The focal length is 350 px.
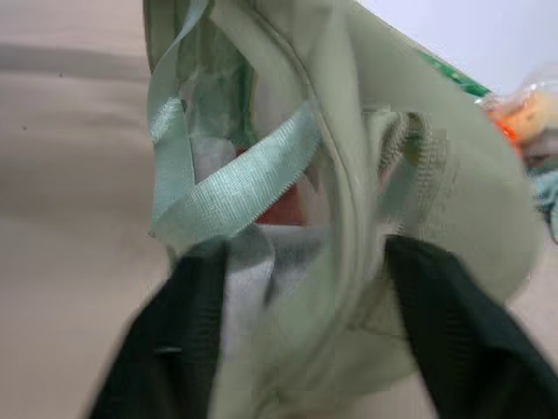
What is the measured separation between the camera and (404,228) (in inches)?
3.99

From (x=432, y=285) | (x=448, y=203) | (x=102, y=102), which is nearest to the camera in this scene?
(x=432, y=285)

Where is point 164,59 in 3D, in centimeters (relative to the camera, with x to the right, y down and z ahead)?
(-6.1, -8.2, 18.9)

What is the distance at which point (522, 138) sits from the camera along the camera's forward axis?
385 millimetres

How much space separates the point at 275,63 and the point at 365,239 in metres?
0.073

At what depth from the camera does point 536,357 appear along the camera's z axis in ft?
0.199

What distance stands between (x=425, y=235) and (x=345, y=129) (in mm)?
38

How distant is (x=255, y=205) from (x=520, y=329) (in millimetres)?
74

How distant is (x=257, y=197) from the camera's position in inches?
4.38

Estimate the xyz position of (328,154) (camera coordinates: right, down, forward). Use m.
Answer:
(0.015, -0.015, 0.100)

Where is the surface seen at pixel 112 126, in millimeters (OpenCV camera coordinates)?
(-140, -71, 297)

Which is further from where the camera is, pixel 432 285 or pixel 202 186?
pixel 202 186

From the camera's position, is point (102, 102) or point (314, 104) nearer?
point (314, 104)

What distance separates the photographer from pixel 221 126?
0.217m

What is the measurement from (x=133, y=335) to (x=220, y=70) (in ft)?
0.546

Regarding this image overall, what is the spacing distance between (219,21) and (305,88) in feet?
0.208

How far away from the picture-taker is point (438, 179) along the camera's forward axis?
0.097 m

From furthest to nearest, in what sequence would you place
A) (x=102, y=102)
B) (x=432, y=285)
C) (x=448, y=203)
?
(x=102, y=102) → (x=448, y=203) → (x=432, y=285)

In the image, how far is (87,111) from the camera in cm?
30.4

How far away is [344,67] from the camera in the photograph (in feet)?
0.351

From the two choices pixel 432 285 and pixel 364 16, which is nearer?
pixel 432 285

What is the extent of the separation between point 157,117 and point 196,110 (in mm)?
24

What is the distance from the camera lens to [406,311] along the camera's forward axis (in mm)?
84
